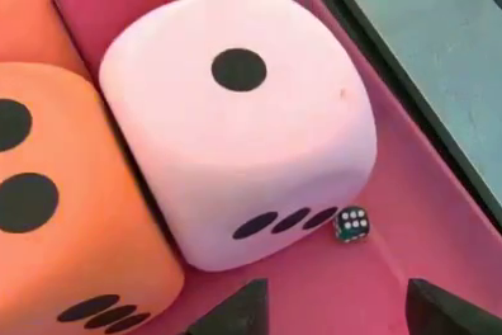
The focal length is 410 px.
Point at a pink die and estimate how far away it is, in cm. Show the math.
Location: (237, 127)
Edges: (144, 179), (357, 75)
Span in pixels = sqrt((357 - 144)^2 + (179 - 75)^2) = 237 px
True span ≈ 7.9 cm
Distance from the camera = focal length * true span / span in pixels = 410 * 7.9 / 237 = 13.7 cm
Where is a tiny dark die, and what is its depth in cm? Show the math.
Location: (351, 225)
Edges: (335, 224), (368, 224)
Span in pixels = 368 - 335 = 33 px
True span ≈ 1.6 cm
Distance from the camera = focal length * true span / span in pixels = 410 * 1.6 / 33 = 19.9 cm
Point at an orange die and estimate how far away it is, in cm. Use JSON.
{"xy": [4, 216], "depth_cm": 11.1}
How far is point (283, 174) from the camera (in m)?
0.132
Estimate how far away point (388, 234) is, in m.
0.205
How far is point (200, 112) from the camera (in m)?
0.126
